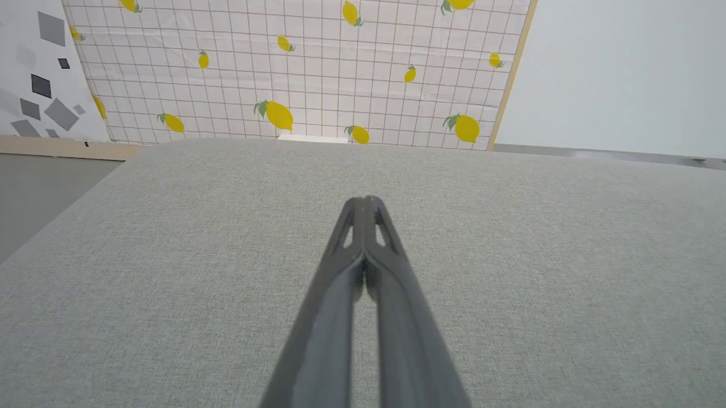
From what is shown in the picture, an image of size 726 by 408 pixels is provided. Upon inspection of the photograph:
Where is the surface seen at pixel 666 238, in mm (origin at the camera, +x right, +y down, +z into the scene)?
(325, 37, 338)

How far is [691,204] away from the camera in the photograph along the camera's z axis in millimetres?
408

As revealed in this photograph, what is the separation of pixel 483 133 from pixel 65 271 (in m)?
1.020

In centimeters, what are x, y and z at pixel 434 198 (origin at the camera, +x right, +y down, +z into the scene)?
(8.1, -0.7, 36.2)

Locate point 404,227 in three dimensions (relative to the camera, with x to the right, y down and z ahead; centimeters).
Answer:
(4.1, 2.2, 31.7)

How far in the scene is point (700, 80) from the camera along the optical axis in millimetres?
1074

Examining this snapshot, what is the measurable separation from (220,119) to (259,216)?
78.1cm

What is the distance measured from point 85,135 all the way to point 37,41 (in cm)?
29.6

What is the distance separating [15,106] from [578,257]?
4.908 feet

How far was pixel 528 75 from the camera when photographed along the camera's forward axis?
3.471 ft

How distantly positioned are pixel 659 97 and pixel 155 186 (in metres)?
1.562

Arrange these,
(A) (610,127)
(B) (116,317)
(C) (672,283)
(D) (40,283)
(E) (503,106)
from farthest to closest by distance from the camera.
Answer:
(A) (610,127) → (E) (503,106) → (C) (672,283) → (D) (40,283) → (B) (116,317)

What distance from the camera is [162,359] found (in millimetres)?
203

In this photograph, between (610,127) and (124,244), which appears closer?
(124,244)

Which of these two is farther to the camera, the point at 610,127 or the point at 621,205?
the point at 610,127

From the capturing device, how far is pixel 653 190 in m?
0.430

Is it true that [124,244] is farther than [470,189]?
No

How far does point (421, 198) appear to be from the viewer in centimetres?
36.0

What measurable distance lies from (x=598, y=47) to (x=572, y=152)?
1.294ft

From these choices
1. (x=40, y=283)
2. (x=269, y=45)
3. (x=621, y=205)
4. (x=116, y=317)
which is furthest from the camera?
(x=269, y=45)

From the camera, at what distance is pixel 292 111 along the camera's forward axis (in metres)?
0.950

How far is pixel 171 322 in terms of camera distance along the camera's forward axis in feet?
0.731

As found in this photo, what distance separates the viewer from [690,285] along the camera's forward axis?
287 mm
